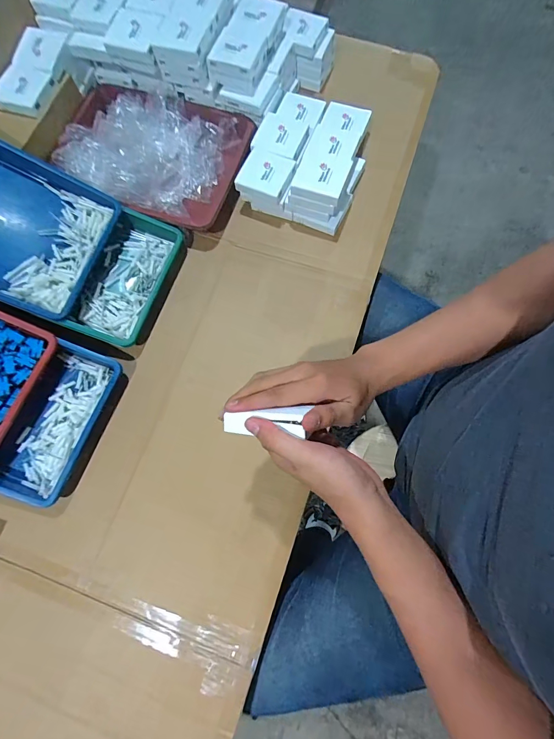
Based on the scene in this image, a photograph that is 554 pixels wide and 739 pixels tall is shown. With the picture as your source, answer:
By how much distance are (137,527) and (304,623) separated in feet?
0.933

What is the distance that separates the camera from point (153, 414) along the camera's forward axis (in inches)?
24.16

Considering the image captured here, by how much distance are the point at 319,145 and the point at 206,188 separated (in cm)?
22.3

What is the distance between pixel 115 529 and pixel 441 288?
141.2 cm

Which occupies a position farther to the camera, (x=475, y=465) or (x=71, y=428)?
(x=71, y=428)

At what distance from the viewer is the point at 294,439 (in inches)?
12.41

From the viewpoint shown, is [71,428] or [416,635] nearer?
[416,635]

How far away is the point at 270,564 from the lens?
52.0 cm

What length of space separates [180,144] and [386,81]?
0.475 meters

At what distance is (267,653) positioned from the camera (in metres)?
0.509

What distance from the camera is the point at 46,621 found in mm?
500

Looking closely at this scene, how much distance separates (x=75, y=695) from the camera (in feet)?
1.568

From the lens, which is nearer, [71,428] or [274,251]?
[71,428]

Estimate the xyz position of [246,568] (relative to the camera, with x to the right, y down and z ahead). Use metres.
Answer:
(-0.045, 0.297, 0.524)

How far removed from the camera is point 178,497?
57.8 centimetres

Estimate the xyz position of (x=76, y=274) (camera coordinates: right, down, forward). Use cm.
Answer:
(-33.6, -16.0, 58.9)

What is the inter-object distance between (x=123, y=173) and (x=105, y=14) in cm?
27.5

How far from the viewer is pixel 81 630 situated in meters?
0.498

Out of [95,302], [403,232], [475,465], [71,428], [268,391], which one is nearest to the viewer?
[475,465]

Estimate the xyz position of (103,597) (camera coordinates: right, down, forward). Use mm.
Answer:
(-251, 330, 508)

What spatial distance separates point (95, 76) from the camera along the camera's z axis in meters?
0.679

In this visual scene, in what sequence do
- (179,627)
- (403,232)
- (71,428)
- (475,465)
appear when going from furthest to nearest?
(403,232), (71,428), (179,627), (475,465)

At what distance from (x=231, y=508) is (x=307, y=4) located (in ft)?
7.717
